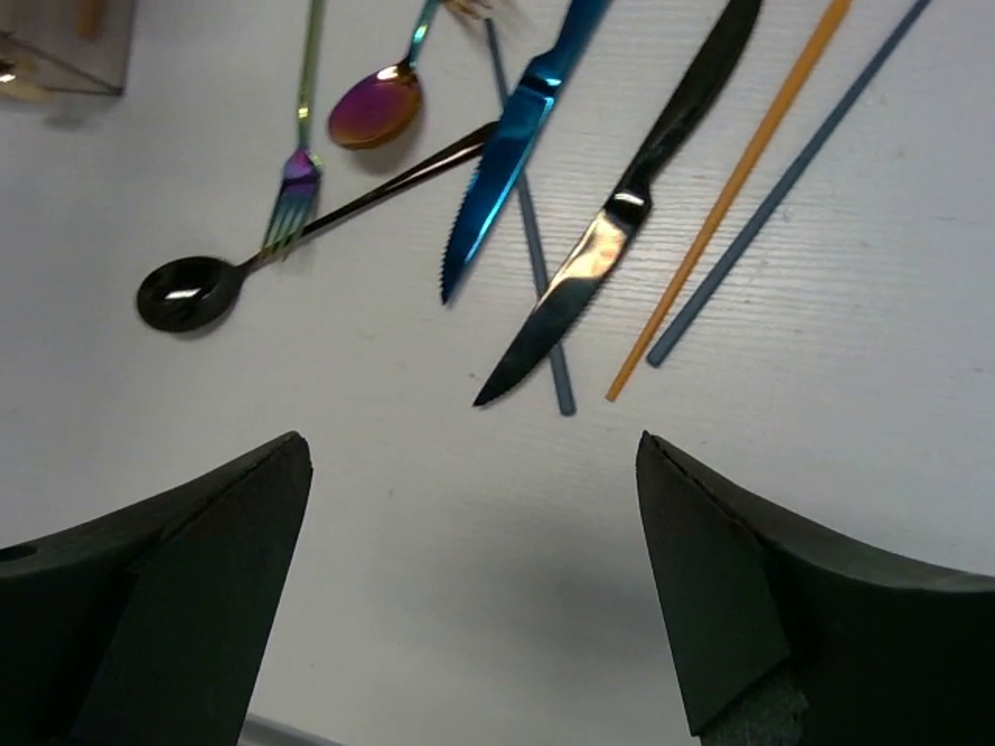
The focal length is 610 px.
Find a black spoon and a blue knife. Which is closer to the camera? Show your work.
Black spoon: pixel (188, 294), depth ≈ 31.1 cm
Blue knife: pixel (530, 104), depth ≈ 27.5 cm
Depths: 27.5 < 31.1
Answer: blue knife
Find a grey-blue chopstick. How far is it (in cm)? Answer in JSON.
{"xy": [664, 345], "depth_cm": 26.3}
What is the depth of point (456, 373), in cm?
29.1
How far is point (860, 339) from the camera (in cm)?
24.5
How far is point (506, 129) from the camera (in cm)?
27.8
